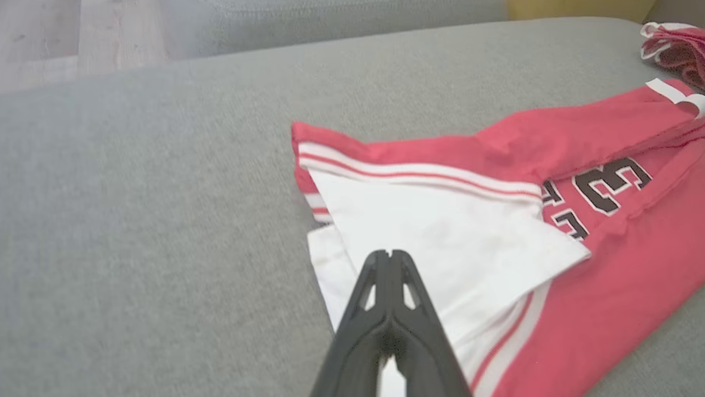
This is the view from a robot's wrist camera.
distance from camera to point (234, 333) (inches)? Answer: Roughly 7.1 inches.
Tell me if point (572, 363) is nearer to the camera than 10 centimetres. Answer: No.
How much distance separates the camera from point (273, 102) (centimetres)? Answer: Roughly 30.7 centimetres.
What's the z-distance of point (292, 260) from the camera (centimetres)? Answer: Roughly 21.0 centimetres.
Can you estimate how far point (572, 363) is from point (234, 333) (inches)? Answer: Roughly 6.7 inches.
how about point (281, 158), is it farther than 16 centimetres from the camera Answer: Yes.
